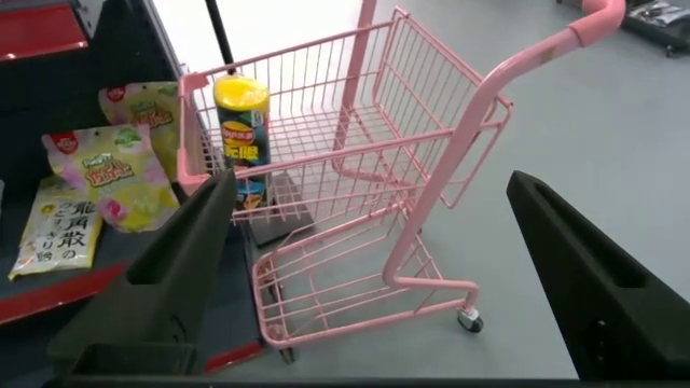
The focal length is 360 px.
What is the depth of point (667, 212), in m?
1.37
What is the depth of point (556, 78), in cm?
201.0
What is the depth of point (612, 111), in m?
1.79
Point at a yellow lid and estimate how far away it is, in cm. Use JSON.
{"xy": [240, 95], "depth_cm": 43.5}
